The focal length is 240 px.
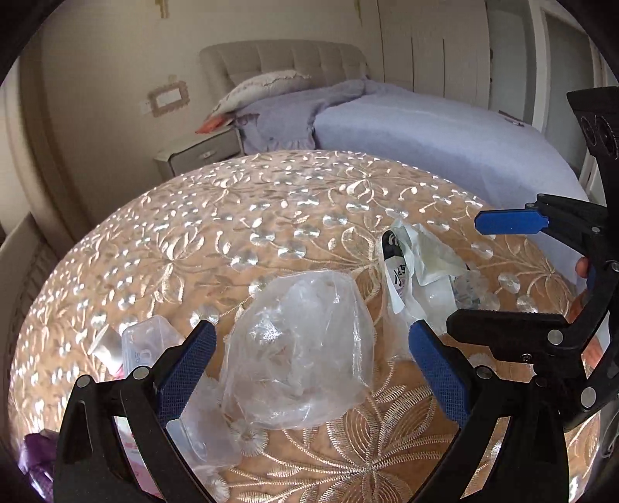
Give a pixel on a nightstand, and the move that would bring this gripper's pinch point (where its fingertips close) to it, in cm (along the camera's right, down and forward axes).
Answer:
[201,155], offset (-61.1, -61.9, 102.3)

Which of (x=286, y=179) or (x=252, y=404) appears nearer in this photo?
(x=252, y=404)

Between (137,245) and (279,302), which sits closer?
(279,302)

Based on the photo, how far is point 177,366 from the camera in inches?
2.80

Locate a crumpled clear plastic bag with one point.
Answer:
[298,348]

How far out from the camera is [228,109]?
114.1 cm

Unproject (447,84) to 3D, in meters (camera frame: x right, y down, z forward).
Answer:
(1.746, -2.221, 2.039)

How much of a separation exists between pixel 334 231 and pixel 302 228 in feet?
0.104

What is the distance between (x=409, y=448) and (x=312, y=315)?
9.4cm

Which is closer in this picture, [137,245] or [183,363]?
[183,363]

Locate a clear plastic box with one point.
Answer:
(151, 344)

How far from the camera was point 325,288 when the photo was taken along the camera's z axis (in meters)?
0.118

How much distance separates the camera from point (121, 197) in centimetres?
112.4

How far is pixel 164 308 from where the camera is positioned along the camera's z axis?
0.177 metres

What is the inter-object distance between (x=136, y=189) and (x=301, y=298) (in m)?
1.622

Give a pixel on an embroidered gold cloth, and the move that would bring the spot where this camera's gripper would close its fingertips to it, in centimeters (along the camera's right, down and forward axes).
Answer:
[271,217], offset (-4.2, -8.0, 12.4)

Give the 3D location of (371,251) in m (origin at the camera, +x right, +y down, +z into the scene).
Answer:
(0.053, -0.006, 0.201)

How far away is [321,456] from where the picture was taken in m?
0.094

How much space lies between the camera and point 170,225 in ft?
0.908

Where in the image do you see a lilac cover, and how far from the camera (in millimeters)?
[426,128], 689 millimeters

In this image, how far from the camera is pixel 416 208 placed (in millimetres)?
242

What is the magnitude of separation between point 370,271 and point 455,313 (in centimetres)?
10.3
